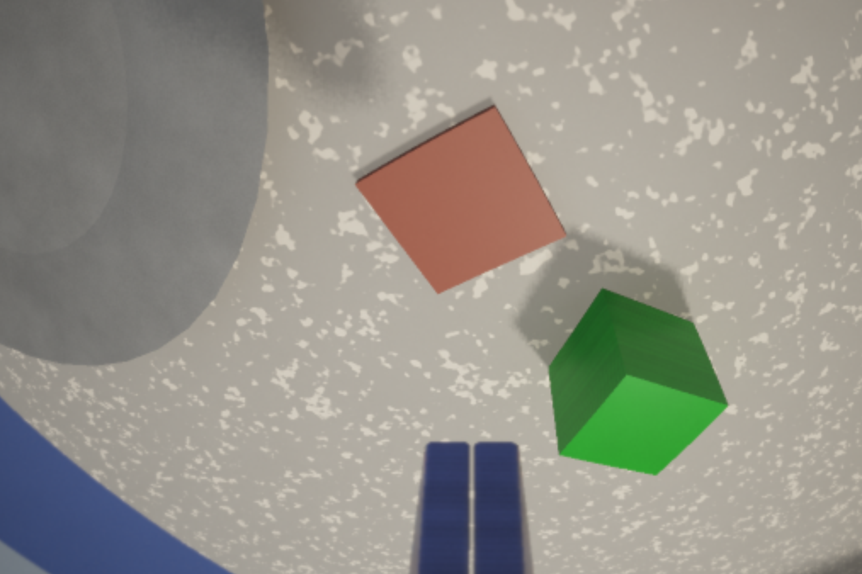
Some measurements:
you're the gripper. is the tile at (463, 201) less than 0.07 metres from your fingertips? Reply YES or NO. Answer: NO
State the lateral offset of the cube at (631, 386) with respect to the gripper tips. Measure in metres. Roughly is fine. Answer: right by 0.05
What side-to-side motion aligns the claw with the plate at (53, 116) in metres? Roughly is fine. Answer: left by 0.15
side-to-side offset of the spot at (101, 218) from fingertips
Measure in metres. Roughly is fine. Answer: left by 0.14
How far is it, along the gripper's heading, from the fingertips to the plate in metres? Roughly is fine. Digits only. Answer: 0.09
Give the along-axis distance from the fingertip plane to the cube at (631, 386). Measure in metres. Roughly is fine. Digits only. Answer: 0.05
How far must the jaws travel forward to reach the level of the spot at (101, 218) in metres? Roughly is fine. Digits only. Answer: 0.09
